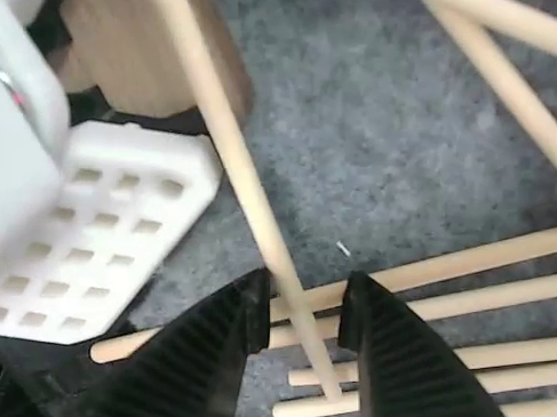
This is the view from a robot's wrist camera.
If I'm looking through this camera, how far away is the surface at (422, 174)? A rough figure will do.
approx. 12 cm

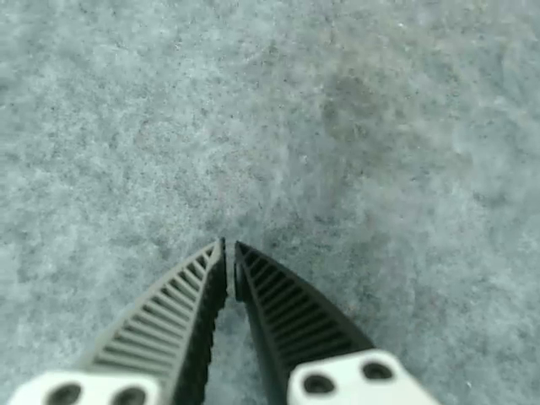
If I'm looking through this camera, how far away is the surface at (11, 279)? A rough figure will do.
approx. 13 cm

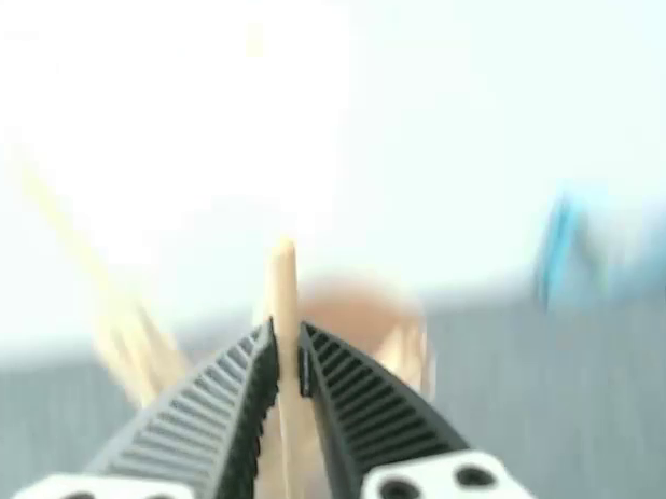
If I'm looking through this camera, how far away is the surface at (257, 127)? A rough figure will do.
approx. 42 cm

